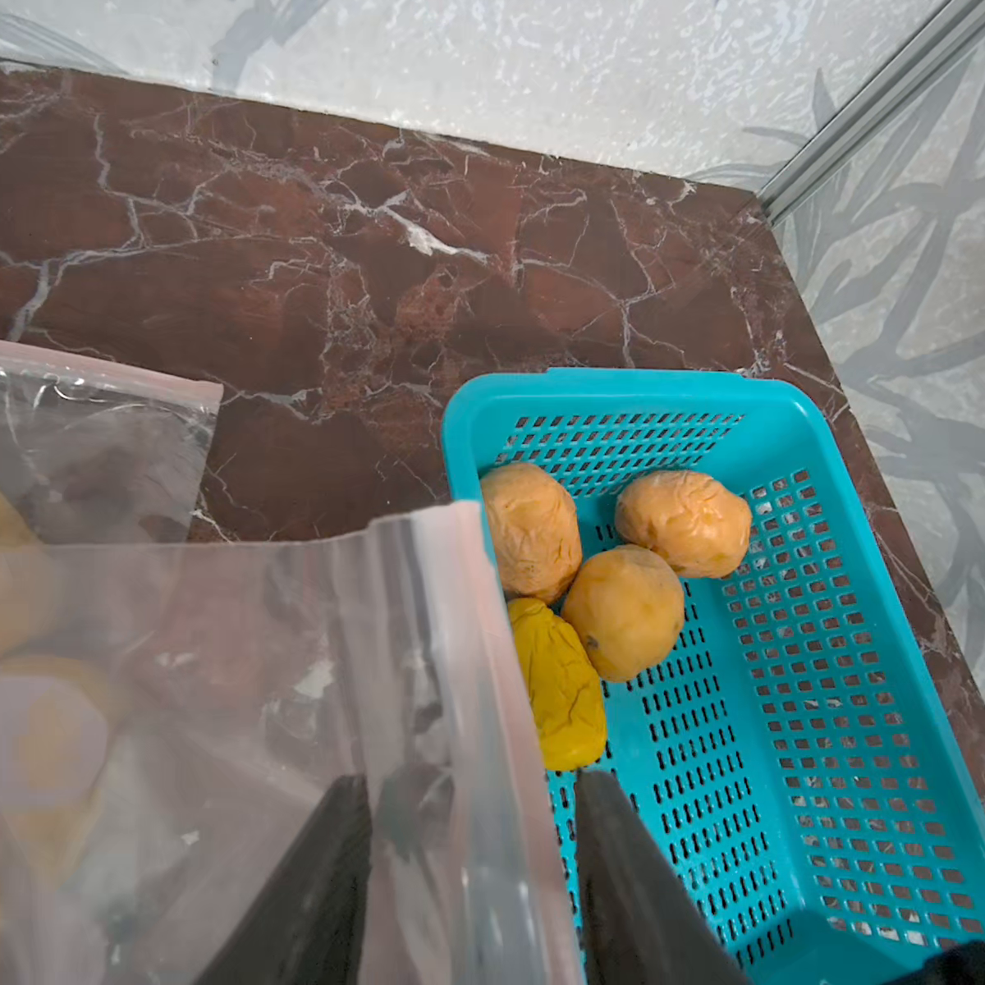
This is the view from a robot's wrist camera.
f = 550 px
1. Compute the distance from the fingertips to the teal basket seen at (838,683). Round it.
33 centimeters.
